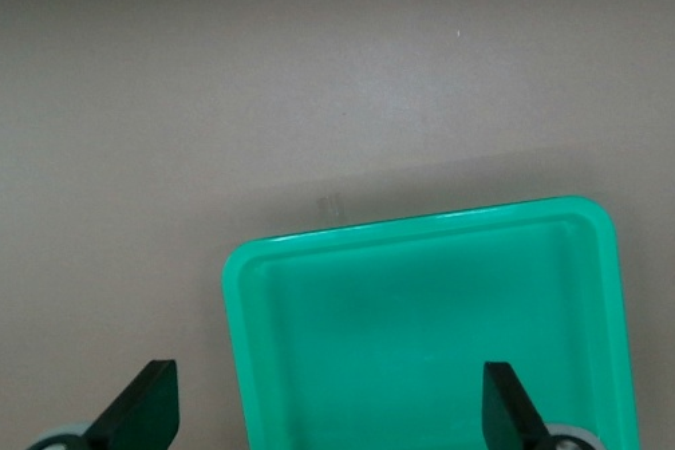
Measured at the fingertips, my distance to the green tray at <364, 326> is 12.4 inches.
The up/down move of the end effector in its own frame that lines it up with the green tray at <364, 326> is 3.9 inches down.
